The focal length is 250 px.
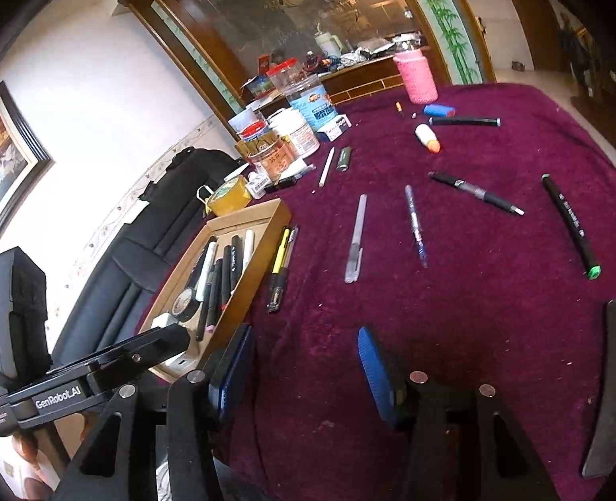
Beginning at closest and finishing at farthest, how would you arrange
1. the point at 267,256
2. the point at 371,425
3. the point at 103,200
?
the point at 371,425
the point at 267,256
the point at 103,200

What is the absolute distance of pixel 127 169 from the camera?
1228 millimetres

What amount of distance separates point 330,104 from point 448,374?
620 millimetres

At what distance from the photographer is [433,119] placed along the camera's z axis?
1.270 ft

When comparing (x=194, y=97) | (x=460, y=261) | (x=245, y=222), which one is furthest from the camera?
(x=194, y=97)

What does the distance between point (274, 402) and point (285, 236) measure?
230 mm

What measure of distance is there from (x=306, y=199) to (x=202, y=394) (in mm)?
377

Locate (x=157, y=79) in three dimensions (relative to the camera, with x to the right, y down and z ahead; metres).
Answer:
(-1.159, -1.358, 1.282)

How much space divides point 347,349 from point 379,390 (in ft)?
0.437

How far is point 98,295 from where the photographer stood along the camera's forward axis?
0.905 metres

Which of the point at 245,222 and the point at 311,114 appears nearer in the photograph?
the point at 245,222

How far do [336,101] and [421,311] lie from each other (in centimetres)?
131.4

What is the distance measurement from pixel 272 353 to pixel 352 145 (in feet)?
1.411

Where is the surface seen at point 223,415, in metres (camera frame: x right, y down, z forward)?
(-0.027, 0.053, 0.062)

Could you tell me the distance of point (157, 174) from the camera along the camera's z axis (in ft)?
4.574

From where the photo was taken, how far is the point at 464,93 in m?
0.437

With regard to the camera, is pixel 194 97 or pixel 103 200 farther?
pixel 194 97

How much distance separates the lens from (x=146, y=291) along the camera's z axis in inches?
42.00

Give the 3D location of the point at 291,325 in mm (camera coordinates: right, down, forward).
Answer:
(-18, 79, 251)

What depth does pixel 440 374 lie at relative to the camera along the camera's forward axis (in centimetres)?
14.8

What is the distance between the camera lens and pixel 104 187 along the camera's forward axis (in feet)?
3.648

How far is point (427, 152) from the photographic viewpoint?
343 mm

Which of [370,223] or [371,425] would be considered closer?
[371,425]
